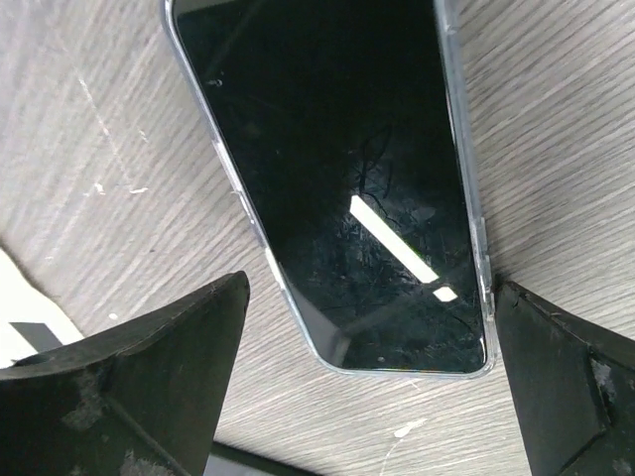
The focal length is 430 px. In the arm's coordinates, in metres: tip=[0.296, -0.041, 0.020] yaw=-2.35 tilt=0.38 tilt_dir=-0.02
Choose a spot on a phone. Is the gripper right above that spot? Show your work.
Phone: at (325, 79)
Going straight down, the gripper lands at: (369, 283)
Gap right in the image: about -0.012 m
Gap up in the image: about 0.069 m
Image right, in the arm's axes = (cos(yaw), sin(yaw)) = (cos(-2.35), sin(-2.35)) = (-0.703, -0.711)
Image up, in the arm's axes = (-sin(yaw), cos(yaw)) = (0.711, -0.703)
Move = gap right * image right + gap up * image up = -0.012 * (-0.703, -0.711) + 0.069 * (0.711, -0.703) = (0.057, -0.040) m
Goal = tip + move = (0.296, -0.041) + (0.057, -0.040) = (0.353, -0.081) m
Distance to move = sqrt(0.057^2 + (-0.040)^2) = 0.070 m
Lined up (within 0.02 m)? 0.070 >= 0.02, so no
